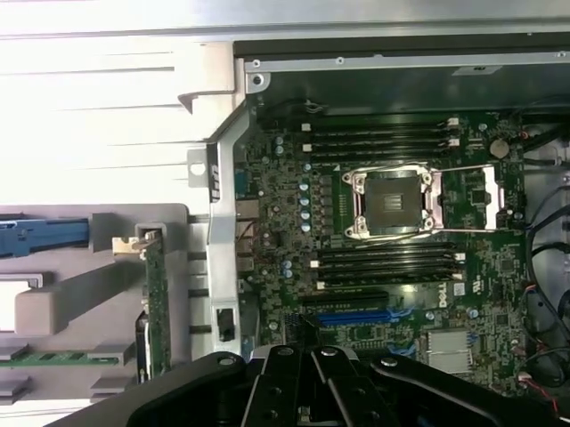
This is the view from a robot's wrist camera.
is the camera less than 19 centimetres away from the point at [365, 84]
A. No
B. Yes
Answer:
A
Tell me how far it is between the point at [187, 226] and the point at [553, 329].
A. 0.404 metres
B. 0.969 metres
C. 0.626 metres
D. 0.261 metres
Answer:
A
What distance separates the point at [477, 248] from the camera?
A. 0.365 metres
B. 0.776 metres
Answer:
A
